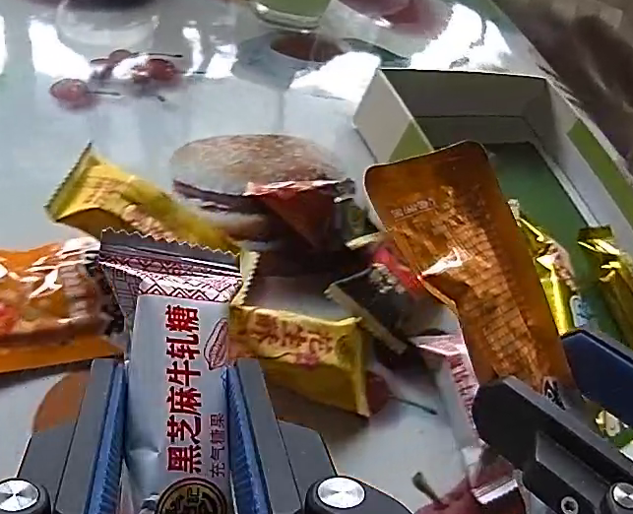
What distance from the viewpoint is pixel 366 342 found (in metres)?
0.24

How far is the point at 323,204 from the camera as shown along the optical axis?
252 mm

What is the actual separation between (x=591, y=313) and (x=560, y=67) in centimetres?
48.1

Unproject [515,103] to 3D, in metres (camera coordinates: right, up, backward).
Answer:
(0.134, 0.096, -0.375)

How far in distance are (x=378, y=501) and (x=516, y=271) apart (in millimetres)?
108

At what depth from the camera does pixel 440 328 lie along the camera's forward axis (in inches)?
10.31

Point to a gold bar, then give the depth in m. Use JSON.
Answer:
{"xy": [135, 200], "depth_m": 0.210}

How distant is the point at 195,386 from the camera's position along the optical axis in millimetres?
113

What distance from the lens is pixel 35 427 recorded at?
0.579 feet

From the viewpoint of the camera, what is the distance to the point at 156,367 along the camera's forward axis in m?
0.11

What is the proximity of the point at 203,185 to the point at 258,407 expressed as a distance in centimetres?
17.5

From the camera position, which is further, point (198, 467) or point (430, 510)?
point (430, 510)

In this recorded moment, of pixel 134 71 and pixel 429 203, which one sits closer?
pixel 429 203

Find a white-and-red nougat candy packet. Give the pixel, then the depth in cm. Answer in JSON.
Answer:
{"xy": [173, 341], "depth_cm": 11.5}

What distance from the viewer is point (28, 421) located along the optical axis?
0.18m

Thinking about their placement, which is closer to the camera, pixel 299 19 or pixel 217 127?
pixel 217 127

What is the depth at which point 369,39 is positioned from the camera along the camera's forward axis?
390mm

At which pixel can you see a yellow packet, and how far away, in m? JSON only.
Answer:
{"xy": [299, 341], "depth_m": 0.210}

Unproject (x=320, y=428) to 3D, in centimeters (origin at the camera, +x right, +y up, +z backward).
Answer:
(0.3, -6.2, -21.6)

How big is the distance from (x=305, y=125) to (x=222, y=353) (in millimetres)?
211
